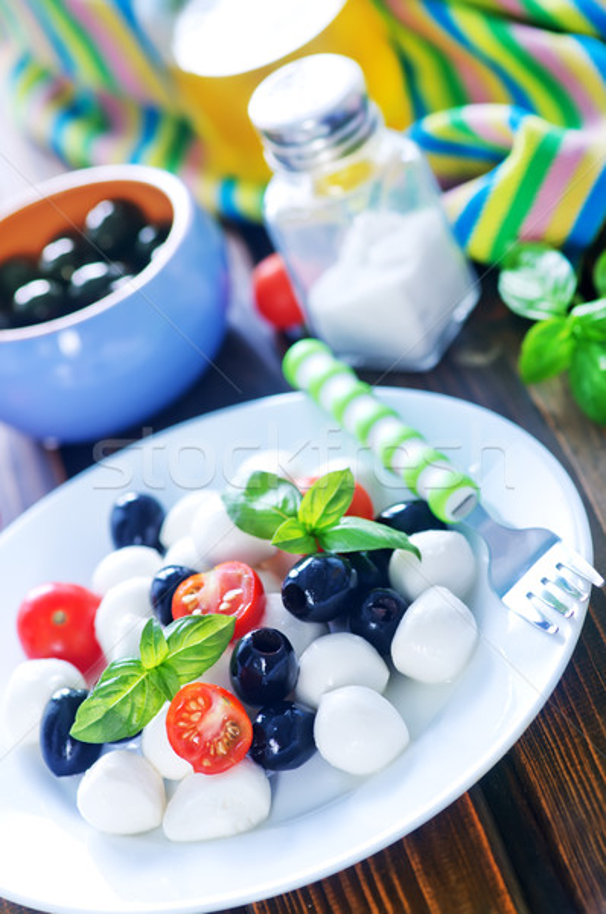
Operator: At what distance from the camera does the green basil sprig @ column 308, row 515 appear?
Robot: 405 mm.
Operator: From the camera, how far is the mozzarella ball @ column 218, row 803?
Robot: 383 mm.
Operator: Could you check which is nearer to the camera, point column 358, row 32 or the salt shaker metal lid?
Robot: The salt shaker metal lid.
Operator: Is the glass salt shaker @ column 358, row 221 nearer to the camera than the sliced cherry tomato @ column 223, row 596, or the other way round?
Robot: The sliced cherry tomato.
Operator: Range to the metal fork @ column 533, row 570?
Robot: 398 mm.
